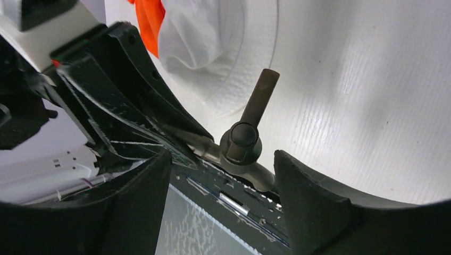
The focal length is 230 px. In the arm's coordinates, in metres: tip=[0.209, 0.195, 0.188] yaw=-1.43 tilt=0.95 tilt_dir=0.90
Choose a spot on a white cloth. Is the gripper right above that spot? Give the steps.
White cloth: at (218, 33)
Where the gripper would land: (228, 151)
Offset right in the picture ≈ -0.136 m
Offset up in the picture ≈ 0.100 m
Picture right, in the arm's axes = (cos(yaw), sin(yaw)) = (cos(-1.43), sin(-1.43)) = (0.140, -0.990)
Picture up, in the arm's axes = (-sin(yaw), cos(yaw)) = (0.990, 0.140)
Move = offset right × picture right + offset up × picture up = -0.136 × (0.140, -0.990) + 0.100 × (0.990, 0.140) = (0.080, 0.149) m
New position = tip + move = (0.209, 0.195) + (0.080, 0.149) = (0.289, 0.344) m
Distance to move = √(0.080² + 0.149²) = 0.169 m
Lined up (within 0.02 m)? 0.169 ≥ 0.02, so no
